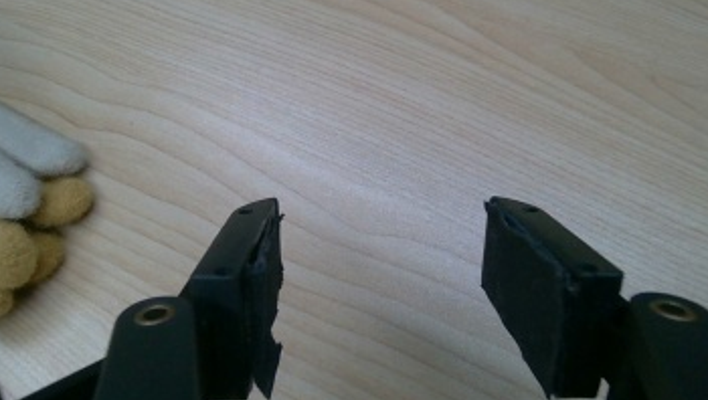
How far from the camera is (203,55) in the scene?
0.20m

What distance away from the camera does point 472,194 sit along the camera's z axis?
0.543ft

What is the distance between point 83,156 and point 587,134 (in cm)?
20.2

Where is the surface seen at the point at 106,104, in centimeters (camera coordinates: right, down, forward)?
(-10.9, -4.2, 19.1)

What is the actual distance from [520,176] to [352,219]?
66 millimetres

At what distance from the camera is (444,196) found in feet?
0.54

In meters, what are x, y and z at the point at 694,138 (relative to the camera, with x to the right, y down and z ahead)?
(0.132, -0.024, 0.171)

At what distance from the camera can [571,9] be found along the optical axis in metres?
0.20

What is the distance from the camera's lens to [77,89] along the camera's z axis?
0.20 m

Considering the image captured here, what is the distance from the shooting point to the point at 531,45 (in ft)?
0.63

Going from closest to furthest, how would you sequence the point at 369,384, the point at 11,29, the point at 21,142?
1. the point at 369,384
2. the point at 21,142
3. the point at 11,29

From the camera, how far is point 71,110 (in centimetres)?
19.0

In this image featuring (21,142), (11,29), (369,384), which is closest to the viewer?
(369,384)

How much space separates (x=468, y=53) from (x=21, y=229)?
0.19 meters

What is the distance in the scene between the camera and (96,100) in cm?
19.2

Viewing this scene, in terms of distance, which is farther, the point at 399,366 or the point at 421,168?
the point at 421,168

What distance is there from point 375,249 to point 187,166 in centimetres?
8.3

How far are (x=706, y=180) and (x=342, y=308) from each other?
0.14 m

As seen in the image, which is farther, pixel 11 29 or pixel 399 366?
pixel 11 29

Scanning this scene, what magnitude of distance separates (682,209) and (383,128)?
113mm

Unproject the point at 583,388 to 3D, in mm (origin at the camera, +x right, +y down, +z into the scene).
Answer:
(38, 32, 74)

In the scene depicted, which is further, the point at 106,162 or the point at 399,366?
the point at 106,162

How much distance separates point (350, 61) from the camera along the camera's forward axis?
0.19m
